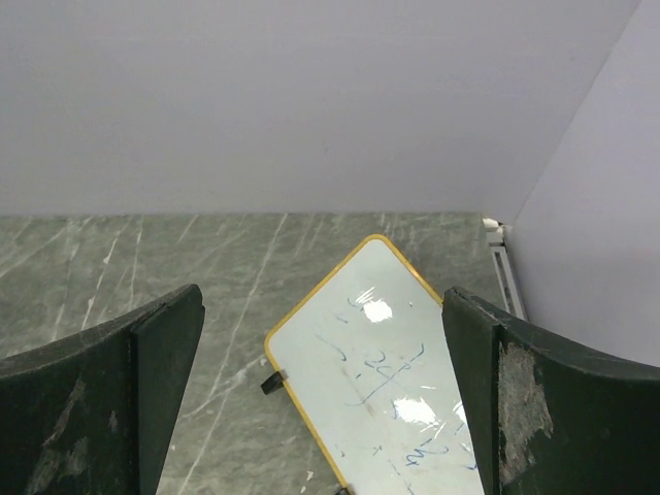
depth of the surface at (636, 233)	39 cm
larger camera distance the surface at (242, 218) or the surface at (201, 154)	The surface at (242, 218)
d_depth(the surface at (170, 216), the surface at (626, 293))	27 cm
